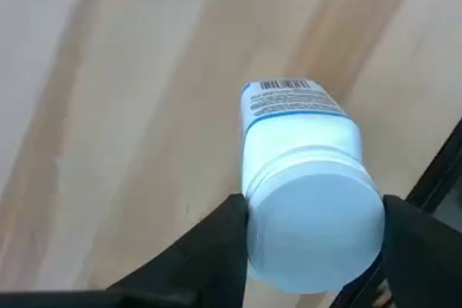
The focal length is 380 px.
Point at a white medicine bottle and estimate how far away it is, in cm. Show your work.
Pixel: (300, 142)
Opposite edges: (242, 191), (370, 179)
Size in the image = √((370 − 242)² + (191 − 179)²) = 129 px
Real size ≈ 3.3 cm
Distance from the camera = focal length × real size / size in the image = 380 × 3.3 / 129 = 9.7 cm
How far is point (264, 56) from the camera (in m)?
0.168
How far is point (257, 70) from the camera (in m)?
0.170
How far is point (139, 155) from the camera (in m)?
0.175
